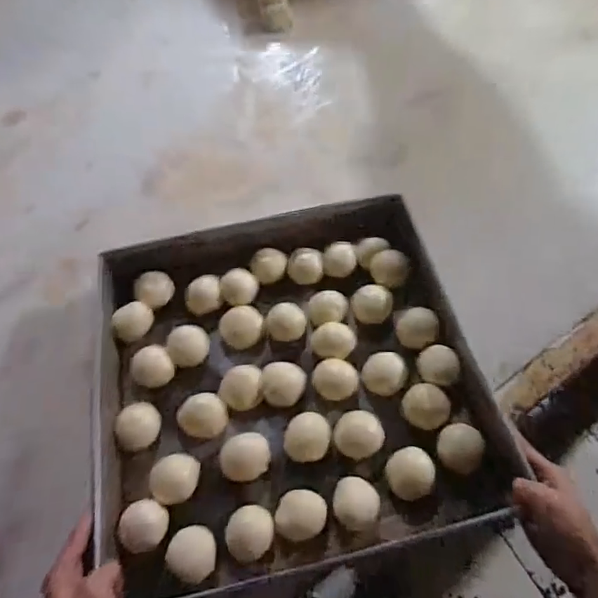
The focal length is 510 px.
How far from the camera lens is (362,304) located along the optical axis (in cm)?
63.8

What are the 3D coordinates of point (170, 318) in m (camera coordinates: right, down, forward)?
(-0.166, 0.025, 0.661)

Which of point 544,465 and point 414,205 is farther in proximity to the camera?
point 414,205

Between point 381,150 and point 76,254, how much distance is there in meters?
0.472

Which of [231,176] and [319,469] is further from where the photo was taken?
[231,176]

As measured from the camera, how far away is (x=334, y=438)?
0.563 meters

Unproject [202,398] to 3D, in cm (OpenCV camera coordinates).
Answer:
(-10.6, 10.8, 56.6)

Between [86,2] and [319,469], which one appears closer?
[319,469]

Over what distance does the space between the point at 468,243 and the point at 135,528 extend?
508 millimetres

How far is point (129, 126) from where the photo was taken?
81.4 cm

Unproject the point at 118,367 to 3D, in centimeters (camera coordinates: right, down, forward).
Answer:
(-21.5, 8.1, 61.0)

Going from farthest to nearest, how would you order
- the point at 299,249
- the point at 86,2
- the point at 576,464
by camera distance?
the point at 576,464, the point at 86,2, the point at 299,249

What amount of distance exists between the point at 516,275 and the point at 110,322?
521 millimetres

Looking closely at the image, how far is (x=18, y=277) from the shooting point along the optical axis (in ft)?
2.282

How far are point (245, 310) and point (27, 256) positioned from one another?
328mm

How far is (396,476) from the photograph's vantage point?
1.756ft

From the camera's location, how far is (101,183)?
0.767m

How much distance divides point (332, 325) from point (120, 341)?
0.856 ft

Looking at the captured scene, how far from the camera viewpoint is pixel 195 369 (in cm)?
62.8

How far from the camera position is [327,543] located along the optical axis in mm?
521

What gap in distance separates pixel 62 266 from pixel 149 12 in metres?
0.517

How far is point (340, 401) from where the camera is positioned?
23.55 inches

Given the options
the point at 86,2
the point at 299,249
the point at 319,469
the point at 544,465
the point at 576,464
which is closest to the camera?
the point at 544,465
